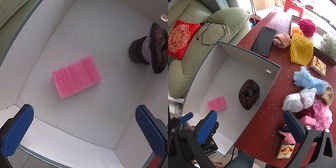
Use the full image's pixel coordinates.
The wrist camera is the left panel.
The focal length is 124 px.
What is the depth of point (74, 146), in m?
0.154
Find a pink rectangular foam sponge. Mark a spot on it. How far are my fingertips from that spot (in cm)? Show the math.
Where the fingertips would meet: pixel (83, 102), depth ≈ 13.1 cm
Pink rectangular foam sponge: pixel (76, 76), depth ≈ 18.1 cm
Ahead = object depth − fingertip depth = 18.1 − 13.1 = 5.0 cm
Right of the fingertips ≈ -1.1 cm
Down from the fingertips ≈ -2.4 cm
Distance = √(ahead² + right² + down²) = √(5.0² + (-1.1)² + (-2.4)²) = 5.7 cm
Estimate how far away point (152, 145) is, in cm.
7.0
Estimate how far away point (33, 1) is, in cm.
43.2
